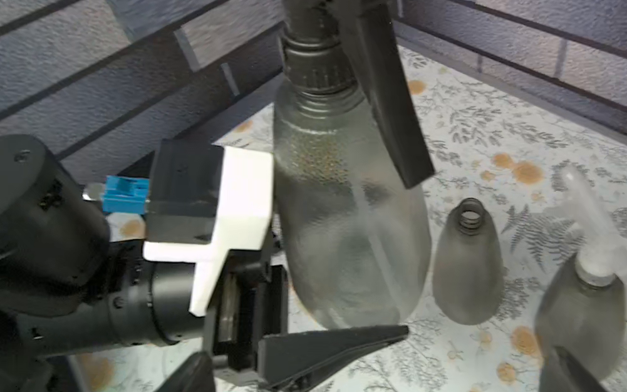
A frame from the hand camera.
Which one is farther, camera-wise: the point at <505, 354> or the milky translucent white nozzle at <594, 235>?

The point at <505, 354>.

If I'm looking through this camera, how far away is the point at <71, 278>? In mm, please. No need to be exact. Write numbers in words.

Two hundred twenty-two millimetres.

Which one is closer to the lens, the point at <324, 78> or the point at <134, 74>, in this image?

The point at <324, 78>.

